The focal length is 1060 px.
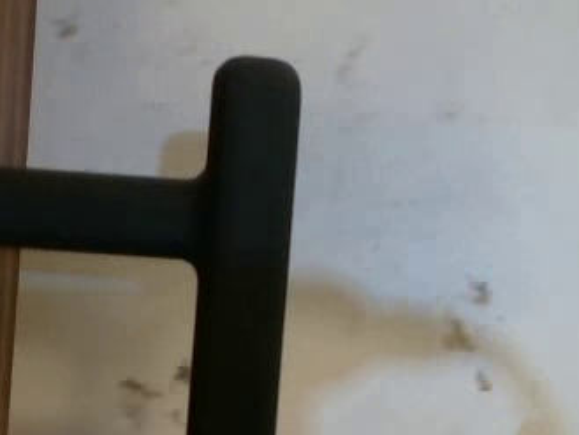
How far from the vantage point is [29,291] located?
24.3 centimetres

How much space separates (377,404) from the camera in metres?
0.24

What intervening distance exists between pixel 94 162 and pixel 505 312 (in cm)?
10.0

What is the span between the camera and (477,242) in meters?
0.25

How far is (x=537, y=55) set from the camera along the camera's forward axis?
0.821 ft

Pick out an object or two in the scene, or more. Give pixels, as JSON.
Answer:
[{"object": "black handle", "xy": [238, 351]}]

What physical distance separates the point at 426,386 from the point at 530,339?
0.03 meters

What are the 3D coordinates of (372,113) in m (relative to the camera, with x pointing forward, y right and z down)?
(0.248, 0.019, -0.024)

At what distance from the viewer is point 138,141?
246 mm

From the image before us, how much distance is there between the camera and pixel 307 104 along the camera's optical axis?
9.78 inches

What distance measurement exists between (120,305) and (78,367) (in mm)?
17

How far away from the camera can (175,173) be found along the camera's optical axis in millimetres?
246

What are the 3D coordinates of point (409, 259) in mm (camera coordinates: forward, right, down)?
(246, 27, 10)

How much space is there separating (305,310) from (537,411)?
57 millimetres

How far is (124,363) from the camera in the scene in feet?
0.80
